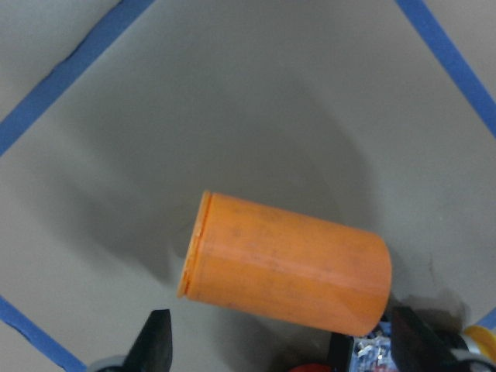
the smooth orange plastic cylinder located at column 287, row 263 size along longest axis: 81 mm.
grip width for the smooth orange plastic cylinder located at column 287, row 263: 44 mm.
